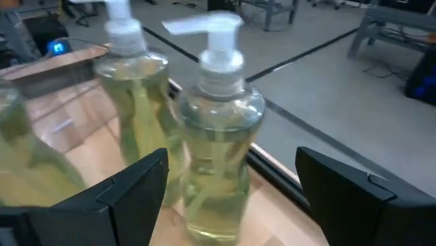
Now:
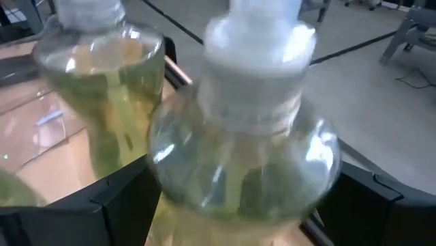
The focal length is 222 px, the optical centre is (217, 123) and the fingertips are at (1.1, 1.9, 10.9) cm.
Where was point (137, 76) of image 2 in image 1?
[152, 81]
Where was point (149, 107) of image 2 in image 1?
[157, 101]
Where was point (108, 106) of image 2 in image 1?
[133, 100]
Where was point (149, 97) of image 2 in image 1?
[158, 96]
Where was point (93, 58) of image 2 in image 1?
[127, 71]
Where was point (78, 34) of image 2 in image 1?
[118, 57]
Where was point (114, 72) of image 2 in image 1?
[138, 79]
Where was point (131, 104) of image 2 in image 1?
[147, 98]
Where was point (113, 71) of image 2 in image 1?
[137, 78]
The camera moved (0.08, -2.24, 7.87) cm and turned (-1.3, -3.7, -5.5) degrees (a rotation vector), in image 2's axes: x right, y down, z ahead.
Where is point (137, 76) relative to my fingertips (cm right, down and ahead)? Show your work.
Same point in image 1: (152, 81)
Lens distortion: small
Corrected for the turn = (152, 81) rotated by (1.3, 3.7, 5.5) degrees = (171, 71)
Shift in x = 171 − 137 = 34 px
Pixels from centre = 171 − 217 = -46 px
Depth = (focal length × move right − pixels from centre × move ahead) / shift = (222 × 0.08 − (-46) × 7.87) / 34 = (17.76 − (-362.02)) / 34 = 379.78 / 34 = 11.2 cm
Right of the camera = (x − centre x) × depth / focal length = (137 − 217) × 11.2 / 222 = -4.0 cm
Down from the camera = (y − centre y) × depth / focal length = (76 − 123) × 11.2 / 222 = -2.4 cm
From the fingertips = (right, down, depth) − fingertips = (-4.0, -2.4, 11.2) − (1.1, 1.9, 10.9) = (-5.1, -4.3, 0.3) cm
Would closing now pinch that exact spot? no
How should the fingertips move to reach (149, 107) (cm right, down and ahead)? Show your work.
Same point in image 1: (157, 101)
Lens distortion: small
Corrected for the turn = (157, 101) rotated by (1.3, 3.7, 5.5) degrees = (175, 91)
Shift in x = 175 − 149 = 26 px
Pixels from centre = 175 − 217 = -42 px
Depth = (focal length × move right − pixels from centre × move ahead) / shift = (222 × 0.08 − (-42) × 7.87) / 26 = (17.76 − (-330.54)) / 26 = 348.3 / 26 = 13.4 cm
Right of the camera = (x − centre x) × depth / focal length = (149 − 217) × 13.4 / 222 = -4.1 cm
Down from the camera = (y − centre y) × depth / focal length = (107 − 123) × 13.4 / 222 = -1.0 cm
From the fingertips = (right, down, depth) − fingertips = (-4.1, -1.0, 13.4) − (1.1, 1.9, 10.9) = (-5.2, -2.9, 2.5) cm
Would closing now pinch that exact spot? no
